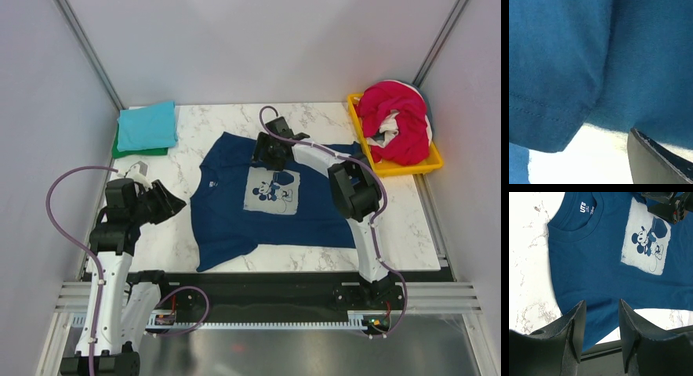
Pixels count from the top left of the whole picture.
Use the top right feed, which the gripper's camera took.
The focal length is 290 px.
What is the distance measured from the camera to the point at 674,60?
0.130 meters

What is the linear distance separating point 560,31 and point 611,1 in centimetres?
2.9

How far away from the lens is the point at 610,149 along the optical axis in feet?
0.527

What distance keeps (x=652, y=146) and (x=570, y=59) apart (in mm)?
56

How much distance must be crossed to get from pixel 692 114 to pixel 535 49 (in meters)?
0.081

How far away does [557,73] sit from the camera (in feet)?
0.479

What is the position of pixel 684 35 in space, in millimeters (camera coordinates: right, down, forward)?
(34, -23, 125)

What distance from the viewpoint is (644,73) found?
0.450 feet

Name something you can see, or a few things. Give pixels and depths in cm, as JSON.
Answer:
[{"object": "navy t-shirt", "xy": [687, 29], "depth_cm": 12.3}]

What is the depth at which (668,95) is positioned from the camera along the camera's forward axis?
0.137m

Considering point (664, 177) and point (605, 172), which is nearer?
point (664, 177)

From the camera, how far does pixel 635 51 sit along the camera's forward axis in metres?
0.135

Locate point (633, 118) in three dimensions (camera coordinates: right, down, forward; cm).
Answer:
(1.6, 1.3, 14.8)

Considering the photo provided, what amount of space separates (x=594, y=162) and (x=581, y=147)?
0.011 metres

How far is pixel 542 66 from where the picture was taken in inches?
5.82

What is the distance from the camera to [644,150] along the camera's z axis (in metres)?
0.118

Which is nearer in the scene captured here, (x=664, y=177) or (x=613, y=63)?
(x=664, y=177)

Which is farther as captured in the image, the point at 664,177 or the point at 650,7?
the point at 650,7
